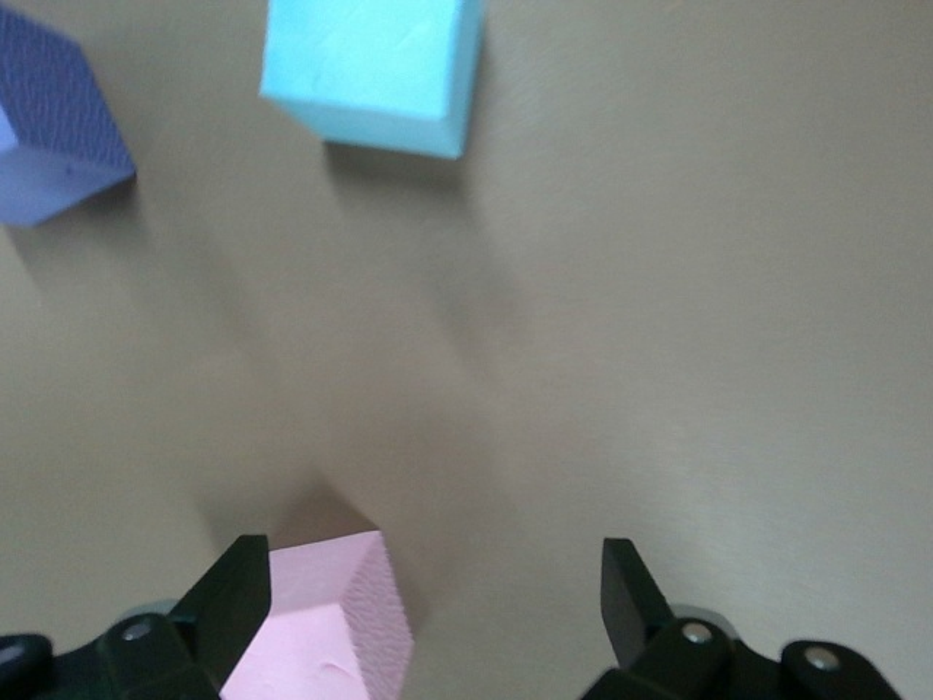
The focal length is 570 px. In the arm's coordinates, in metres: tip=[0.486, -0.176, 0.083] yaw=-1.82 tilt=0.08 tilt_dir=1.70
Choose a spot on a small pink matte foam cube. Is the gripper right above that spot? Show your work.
Small pink matte foam cube: pixel (336, 635)
Going straight down, the gripper lands at: (462, 471)
Offset right in the picture ≈ -0.043 m
Offset up in the picture ≈ -0.043 m
Picture right, in the arm's axes = (cos(yaw), sin(yaw)) = (cos(-1.82), sin(-1.82)) = (-0.247, -0.969)
Picture up, in the arm's axes = (-sin(yaw), cos(yaw)) = (0.969, -0.247)
Move = offset right × picture right + offset up × picture up = -0.043 × (-0.247, -0.969) + (-0.043) × (0.969, -0.247) = (-0.031, 0.052) m
New position = tip + move = (0.486, -0.176) + (-0.031, 0.052) = (0.455, -0.124) m
Length of the move = √((-0.031)² + 0.052²) = 0.061 m
Lined up (within 0.02 m)? 0.061 ≥ 0.02, so no
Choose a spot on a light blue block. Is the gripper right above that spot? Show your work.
Light blue block: pixel (376, 73)
Going straight down, the gripper lands at: (462, 471)
Offset right in the picture ≈ -0.019 m
Offset up in the picture ≈ 0.149 m
Picture right, in the arm's axes = (cos(yaw), sin(yaw)) = (cos(-1.82), sin(-1.82)) = (-0.247, -0.969)
Picture up, in the arm's axes = (-sin(yaw), cos(yaw)) = (0.969, -0.247)
Move = offset right × picture right + offset up × picture up = -0.019 × (-0.247, -0.969) + 0.149 × (0.969, -0.247) = (0.149, -0.018) m
New position = tip + move = (0.486, -0.176) + (0.149, -0.018) = (0.635, -0.194) m
Length of the move = √(0.149² + (-0.018)²) = 0.150 m
Lined up (within 0.02 m)? 0.150 ≥ 0.02, so no
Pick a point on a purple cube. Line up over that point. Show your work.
Purple cube: pixel (63, 152)
Going straight down, the gripper lands at: (462, 471)
Offset right in the picture ≈ -0.143 m
Offset up in the picture ≈ 0.135 m
Picture right, in the arm's axes = (cos(yaw), sin(yaw)) = (cos(-1.82), sin(-1.82)) = (-0.247, -0.969)
Picture up, in the arm's axes = (-sin(yaw), cos(yaw)) = (0.969, -0.247)
Move = offset right × picture right + offset up × picture up = -0.143 × (-0.247, -0.969) + 0.135 × (0.969, -0.247) = (0.166, 0.105) m
New position = tip + move = (0.486, -0.176) + (0.166, 0.105) = (0.652, -0.071) m
Length of the move = √(0.166² + 0.105²) = 0.196 m
Lined up before the move (within 0.02 m)? 0.196 ≥ 0.02, so no
